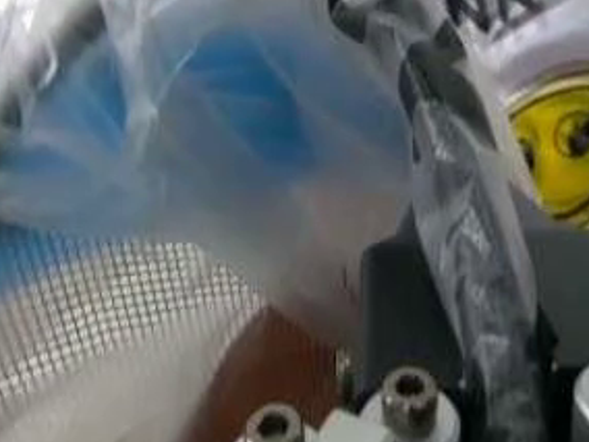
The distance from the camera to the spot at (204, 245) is 0.194m.
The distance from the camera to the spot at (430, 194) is 0.110m.
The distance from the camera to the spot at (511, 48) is 0.376m.
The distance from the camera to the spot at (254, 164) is 0.172m.
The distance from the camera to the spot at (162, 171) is 0.182m.
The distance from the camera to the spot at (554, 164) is 0.364m.
